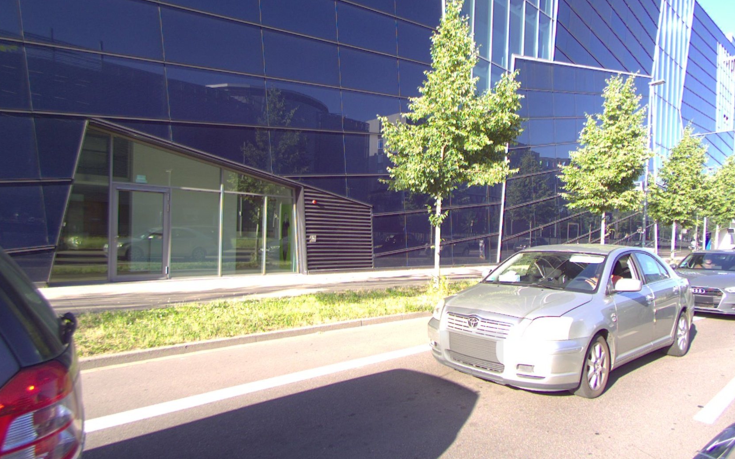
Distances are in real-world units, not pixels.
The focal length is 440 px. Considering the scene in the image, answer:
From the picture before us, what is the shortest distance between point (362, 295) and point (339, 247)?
4554 mm

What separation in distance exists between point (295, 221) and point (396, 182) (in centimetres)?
354

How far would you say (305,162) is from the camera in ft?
43.1

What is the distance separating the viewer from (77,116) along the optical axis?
31.1 feet

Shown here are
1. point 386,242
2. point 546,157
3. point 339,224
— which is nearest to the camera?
point 339,224

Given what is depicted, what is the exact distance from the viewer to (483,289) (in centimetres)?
484

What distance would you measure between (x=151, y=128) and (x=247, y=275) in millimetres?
4406

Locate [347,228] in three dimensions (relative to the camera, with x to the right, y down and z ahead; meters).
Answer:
(-0.67, -0.02, 14.32)

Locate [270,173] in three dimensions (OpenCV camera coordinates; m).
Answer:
(-2.79, -1.54, 12.50)

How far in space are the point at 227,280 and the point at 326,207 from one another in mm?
4089

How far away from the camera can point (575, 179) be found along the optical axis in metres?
17.2

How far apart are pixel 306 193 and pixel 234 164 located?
246cm

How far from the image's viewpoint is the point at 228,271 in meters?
12.9

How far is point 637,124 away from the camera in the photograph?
1632 cm

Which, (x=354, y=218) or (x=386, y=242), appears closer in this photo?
(x=354, y=218)

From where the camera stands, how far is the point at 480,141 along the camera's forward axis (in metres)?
10.1

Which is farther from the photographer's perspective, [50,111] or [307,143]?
[307,143]

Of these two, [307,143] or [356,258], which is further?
[356,258]

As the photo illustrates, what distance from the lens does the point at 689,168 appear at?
75.5ft

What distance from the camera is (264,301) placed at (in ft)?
27.7

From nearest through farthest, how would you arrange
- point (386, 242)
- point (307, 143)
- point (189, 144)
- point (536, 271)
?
point (536, 271), point (189, 144), point (307, 143), point (386, 242)

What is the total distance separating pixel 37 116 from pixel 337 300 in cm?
722

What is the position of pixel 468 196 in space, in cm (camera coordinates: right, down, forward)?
(430, -135, 1867)
